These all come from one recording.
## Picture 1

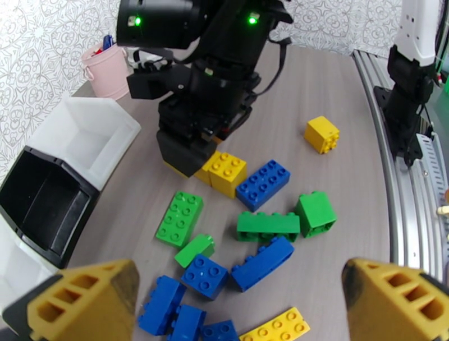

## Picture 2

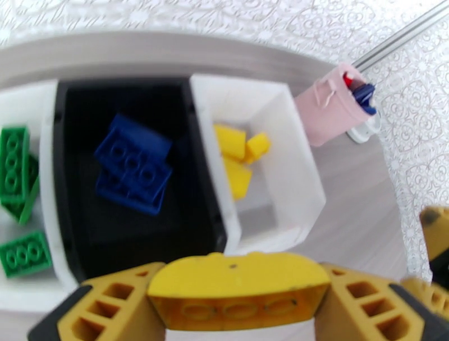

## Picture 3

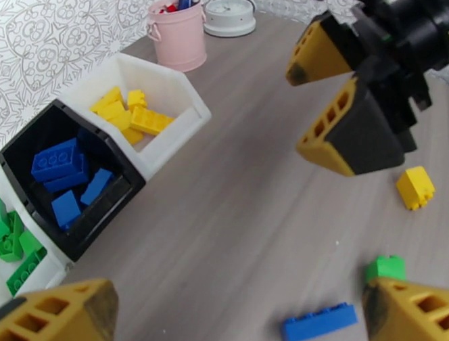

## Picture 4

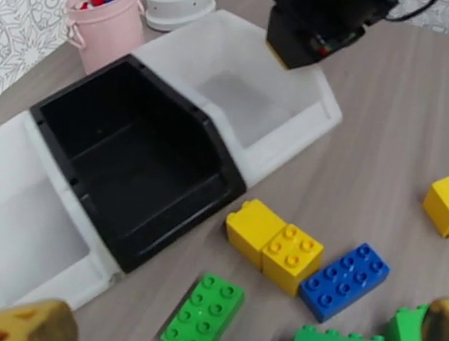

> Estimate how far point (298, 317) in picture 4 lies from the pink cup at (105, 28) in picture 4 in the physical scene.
Roughly 14.4 inches
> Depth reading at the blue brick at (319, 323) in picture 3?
Roughly 7.9 inches
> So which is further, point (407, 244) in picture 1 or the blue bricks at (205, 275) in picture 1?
Point (407, 244) in picture 1
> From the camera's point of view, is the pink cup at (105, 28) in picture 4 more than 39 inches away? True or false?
False
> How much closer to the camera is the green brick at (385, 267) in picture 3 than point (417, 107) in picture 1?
3.1 inches
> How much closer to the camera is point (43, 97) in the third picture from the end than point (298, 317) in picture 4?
6.0 inches
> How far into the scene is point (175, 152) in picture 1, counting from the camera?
Roughly 9.0 inches
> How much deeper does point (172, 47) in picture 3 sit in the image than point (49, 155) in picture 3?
Roughly 4.5 inches
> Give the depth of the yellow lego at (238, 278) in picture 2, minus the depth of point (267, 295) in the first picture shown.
-5.5 inches
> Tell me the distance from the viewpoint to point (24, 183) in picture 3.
Roughly 11.8 inches
